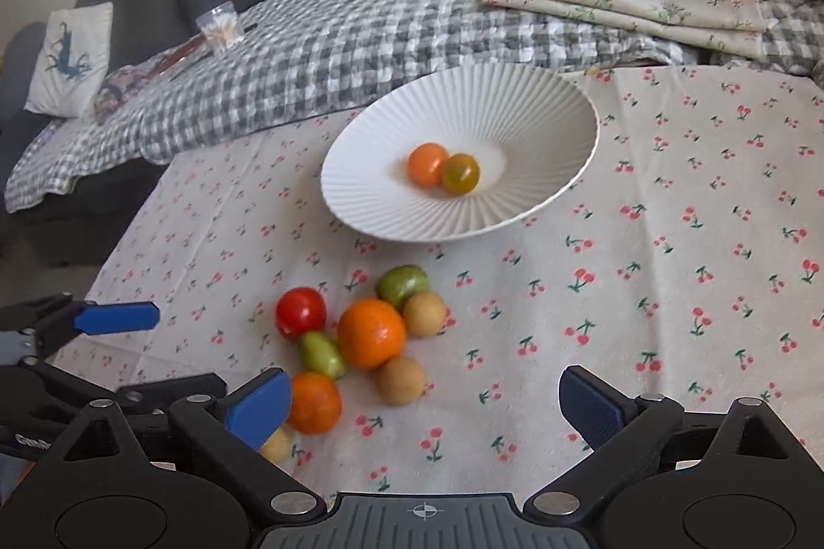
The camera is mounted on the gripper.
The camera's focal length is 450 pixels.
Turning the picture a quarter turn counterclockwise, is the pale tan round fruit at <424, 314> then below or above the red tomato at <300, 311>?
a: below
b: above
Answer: b
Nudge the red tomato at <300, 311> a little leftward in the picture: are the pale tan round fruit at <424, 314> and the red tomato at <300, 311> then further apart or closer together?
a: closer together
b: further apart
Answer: b
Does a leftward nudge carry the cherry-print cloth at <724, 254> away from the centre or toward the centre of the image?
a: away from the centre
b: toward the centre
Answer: b
